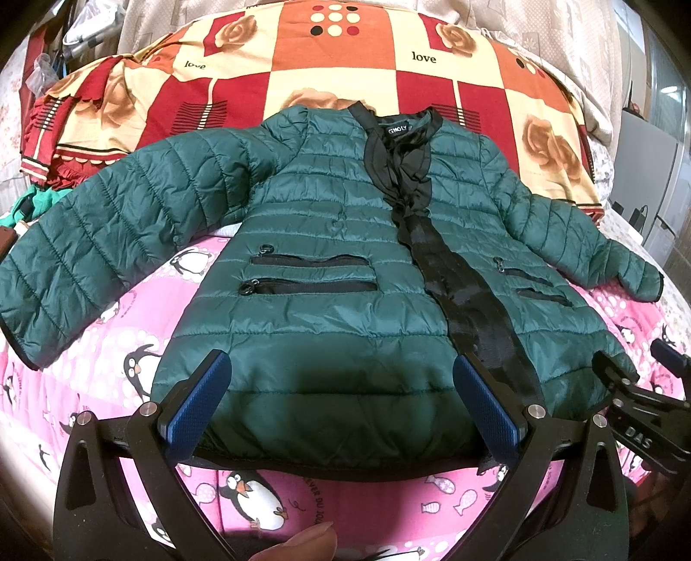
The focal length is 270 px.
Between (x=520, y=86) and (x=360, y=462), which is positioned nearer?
(x=360, y=462)

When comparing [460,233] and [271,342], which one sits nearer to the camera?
[271,342]

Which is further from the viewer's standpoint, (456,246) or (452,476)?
(456,246)

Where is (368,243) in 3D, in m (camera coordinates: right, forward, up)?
(0.028, 0.280, 0.042)

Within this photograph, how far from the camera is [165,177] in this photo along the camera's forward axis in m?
0.241

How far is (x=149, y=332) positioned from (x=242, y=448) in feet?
0.463

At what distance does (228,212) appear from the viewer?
0.326 metres

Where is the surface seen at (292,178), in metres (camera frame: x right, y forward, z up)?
(-0.071, 0.355, 0.148)

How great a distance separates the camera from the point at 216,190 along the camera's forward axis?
0.290 metres

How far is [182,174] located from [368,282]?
9.77 inches

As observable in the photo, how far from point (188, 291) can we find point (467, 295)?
10.39 inches

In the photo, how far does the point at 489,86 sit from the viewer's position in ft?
1.359

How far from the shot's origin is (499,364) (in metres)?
0.164

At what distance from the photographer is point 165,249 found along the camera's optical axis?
0.853 feet

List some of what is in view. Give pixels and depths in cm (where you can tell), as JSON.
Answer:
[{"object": "dark green quilted jacket", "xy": [328, 259], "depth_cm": 24.9}, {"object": "pink penguin bedspread", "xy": [108, 363]}]

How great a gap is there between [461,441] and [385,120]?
0.501 m

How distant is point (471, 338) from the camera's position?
0.171 meters

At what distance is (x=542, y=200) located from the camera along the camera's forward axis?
0.402 meters
